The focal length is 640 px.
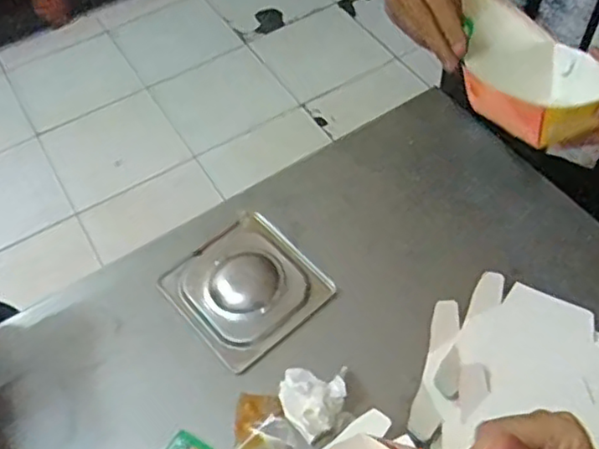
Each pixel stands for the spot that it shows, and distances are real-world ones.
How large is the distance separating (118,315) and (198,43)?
188.7 centimetres

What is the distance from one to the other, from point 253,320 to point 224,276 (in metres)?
0.071

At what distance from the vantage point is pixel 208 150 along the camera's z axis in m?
2.075

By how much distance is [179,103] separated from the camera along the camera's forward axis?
2.134m

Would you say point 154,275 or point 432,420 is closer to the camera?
point 432,420

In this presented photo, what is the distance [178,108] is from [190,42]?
50.3 cm

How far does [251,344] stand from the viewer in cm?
77.4

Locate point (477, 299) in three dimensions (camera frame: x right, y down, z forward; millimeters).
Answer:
(210, 89, 749)

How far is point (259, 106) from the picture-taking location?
86.24 inches

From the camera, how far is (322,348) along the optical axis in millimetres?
760

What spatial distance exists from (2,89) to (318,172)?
173.9 cm

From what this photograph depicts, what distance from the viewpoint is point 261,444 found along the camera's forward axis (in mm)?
699

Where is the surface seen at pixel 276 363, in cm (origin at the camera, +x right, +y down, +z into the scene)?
(-2.7, 16.4, 75.8)

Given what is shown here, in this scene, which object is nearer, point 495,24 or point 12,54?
point 495,24

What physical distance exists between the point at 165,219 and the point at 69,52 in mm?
793

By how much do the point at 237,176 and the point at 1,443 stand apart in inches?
56.71

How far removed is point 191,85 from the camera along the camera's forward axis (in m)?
2.136

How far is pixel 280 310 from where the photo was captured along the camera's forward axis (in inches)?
31.06

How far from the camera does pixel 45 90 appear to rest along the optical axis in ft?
7.456

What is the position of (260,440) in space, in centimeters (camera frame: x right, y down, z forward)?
(-4.2, 23.5, 70.2)

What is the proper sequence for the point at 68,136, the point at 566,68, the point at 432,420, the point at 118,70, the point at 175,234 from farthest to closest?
the point at 118,70 > the point at 68,136 > the point at 175,234 > the point at 432,420 > the point at 566,68

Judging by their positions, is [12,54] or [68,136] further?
[12,54]

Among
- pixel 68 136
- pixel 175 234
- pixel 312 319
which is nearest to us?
pixel 312 319
